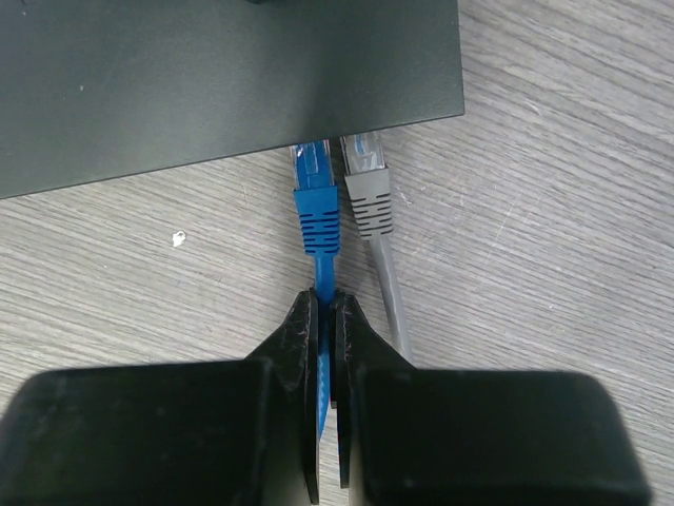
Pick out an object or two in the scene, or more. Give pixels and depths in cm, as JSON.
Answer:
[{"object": "grey plug", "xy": [369, 200], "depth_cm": 12.5}, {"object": "blue plug", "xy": [316, 211], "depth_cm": 12.4}]

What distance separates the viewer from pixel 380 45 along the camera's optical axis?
10.1 centimetres

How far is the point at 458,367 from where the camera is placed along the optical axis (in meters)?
0.171

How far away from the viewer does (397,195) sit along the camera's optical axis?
5.55 inches

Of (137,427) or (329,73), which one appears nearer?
(137,427)

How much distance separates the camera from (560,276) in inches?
5.95

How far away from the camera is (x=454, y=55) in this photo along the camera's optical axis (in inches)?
4.02

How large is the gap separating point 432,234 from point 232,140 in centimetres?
7.5

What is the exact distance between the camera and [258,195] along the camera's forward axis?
0.141 meters

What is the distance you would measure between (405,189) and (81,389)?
0.120 m

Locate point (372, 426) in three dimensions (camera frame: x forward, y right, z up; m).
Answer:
(0.038, 0.003, -0.016)

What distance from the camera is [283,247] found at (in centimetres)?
14.8

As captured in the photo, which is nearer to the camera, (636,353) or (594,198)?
(594,198)

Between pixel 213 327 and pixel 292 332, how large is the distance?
0.228 feet

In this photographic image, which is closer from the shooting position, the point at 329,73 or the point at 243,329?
the point at 329,73

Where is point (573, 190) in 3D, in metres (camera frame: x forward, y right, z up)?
(0.140, 0.080, 0.021)

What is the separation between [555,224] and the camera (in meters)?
0.144

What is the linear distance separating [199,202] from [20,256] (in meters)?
0.072
